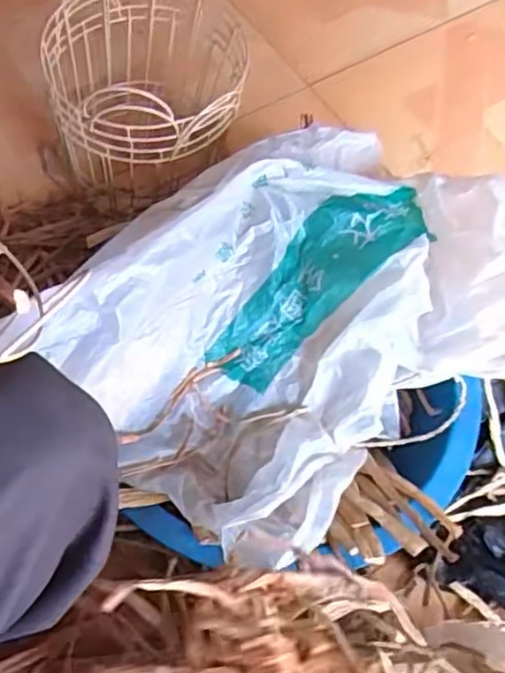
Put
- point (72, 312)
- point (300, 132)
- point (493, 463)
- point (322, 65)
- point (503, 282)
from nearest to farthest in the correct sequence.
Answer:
point (72, 312) < point (503, 282) < point (300, 132) < point (493, 463) < point (322, 65)

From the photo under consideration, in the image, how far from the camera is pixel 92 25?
82.9 centimetres

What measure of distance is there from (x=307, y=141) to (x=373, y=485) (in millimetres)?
397

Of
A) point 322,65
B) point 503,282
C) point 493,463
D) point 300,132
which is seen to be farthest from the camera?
point 322,65

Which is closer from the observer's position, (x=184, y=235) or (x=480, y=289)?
(x=184, y=235)

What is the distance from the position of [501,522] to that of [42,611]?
2.009ft

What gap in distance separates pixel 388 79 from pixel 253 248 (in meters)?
0.56

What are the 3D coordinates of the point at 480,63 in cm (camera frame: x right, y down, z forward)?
(35.5, -45.1, 112.3)

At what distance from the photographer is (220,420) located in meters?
0.69

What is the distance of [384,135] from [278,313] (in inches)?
18.37

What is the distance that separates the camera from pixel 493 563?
0.78 m

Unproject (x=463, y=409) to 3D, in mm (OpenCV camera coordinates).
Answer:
(213, 78, 730)

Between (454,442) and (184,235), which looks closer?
(184,235)

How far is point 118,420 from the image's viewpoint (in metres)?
0.64

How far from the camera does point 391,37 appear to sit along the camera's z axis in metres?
1.12

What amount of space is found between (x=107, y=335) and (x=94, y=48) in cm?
53.0

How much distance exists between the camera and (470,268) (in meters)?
0.70

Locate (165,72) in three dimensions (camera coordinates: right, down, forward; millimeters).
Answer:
(-137, -394, 912)

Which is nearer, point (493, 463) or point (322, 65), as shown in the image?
point (493, 463)

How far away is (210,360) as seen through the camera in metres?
0.69

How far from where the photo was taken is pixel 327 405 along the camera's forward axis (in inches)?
28.27

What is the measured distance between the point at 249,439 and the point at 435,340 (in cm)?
22.1

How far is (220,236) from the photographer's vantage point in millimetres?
649
